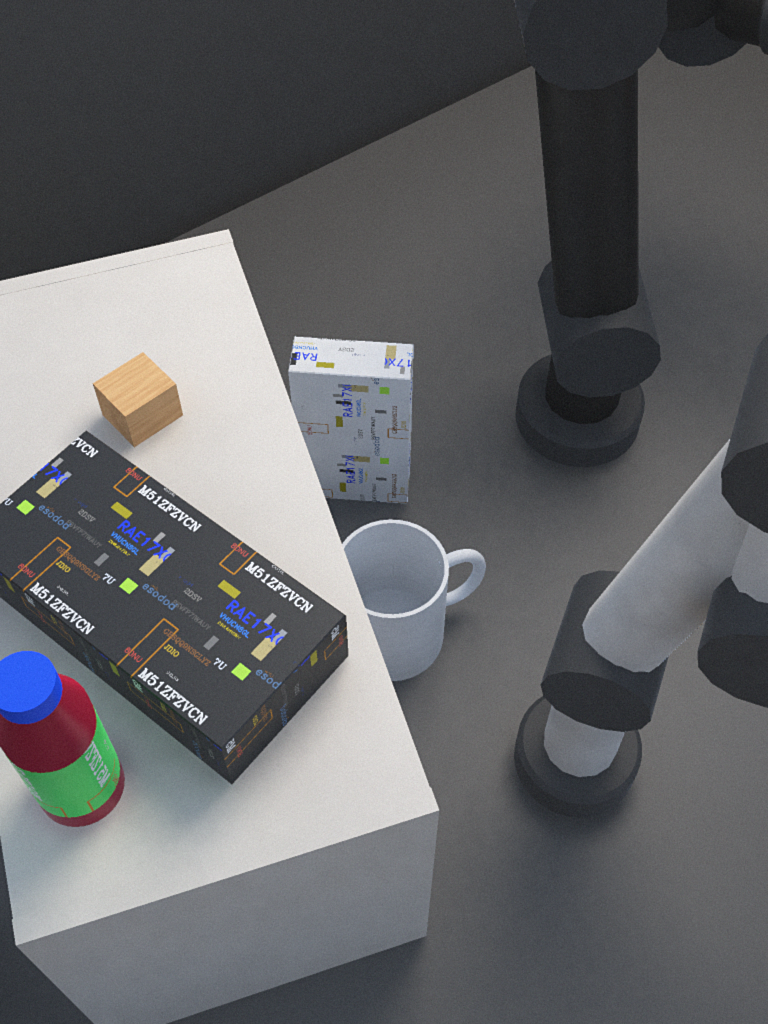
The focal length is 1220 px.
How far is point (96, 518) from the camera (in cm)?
68.2
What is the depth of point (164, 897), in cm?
61.4
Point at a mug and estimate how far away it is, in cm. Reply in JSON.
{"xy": [403, 584], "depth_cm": 98.9}
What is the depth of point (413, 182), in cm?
127.3
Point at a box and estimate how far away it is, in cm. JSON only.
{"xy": [355, 415], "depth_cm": 95.2}
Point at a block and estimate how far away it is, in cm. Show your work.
Position in the image: (138, 399)
Edges: (118, 367), (159, 430)
Size in pixels = sqrt((159 - 118)^2 + (430 - 367)^2) = 75 px
Actual size ≈ 4.7 cm
Distance from the camera = focal length * actual size / size in pixels = 1220 * 4.7 / 75 = 76.5 cm
